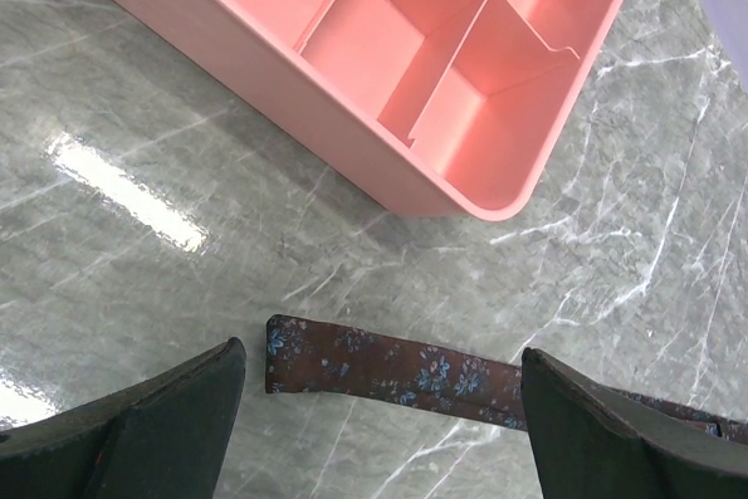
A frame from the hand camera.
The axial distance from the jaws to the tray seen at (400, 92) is 0.19 metres.
